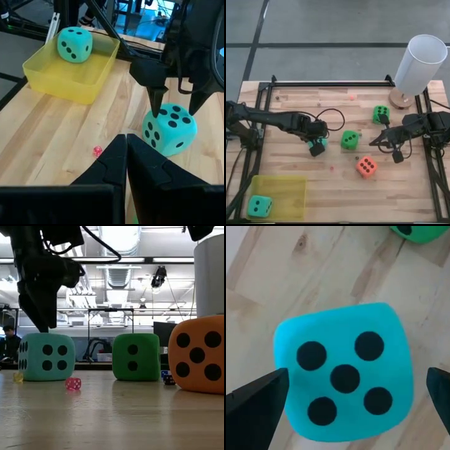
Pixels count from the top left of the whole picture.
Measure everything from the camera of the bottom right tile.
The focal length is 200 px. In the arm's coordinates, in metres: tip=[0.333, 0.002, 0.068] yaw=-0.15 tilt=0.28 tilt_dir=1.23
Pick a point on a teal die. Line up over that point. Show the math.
Teal die: at (344, 372)
Spot straight below the gripper: (359, 373)
Gap right in the picture ≈ -0.008 m
Gap up in the picture ≈ 0.001 m
Picture right, in the arm's axes = (cos(yaw), sin(yaw)) = (cos(-0.15), sin(-0.15)) = (0.989, -0.149)
Picture up, in the arm's axes = (-sin(yaw), cos(yaw)) = (0.149, 0.989)
Move = gap right · picture right + gap up · picture up = -0.008 · (0.989, -0.149) + 0.001 · (0.149, 0.989) = (-0.008, 0.002) m
New position = tip + move = (0.333, 0.002) + (-0.008, 0.002) = (0.325, 0.004) m
Distance to move = √((-0.008)² + 0.002²) = 0.008 m
Lined up already (within 0.02 m)? 0.008 < 0.02, so yes
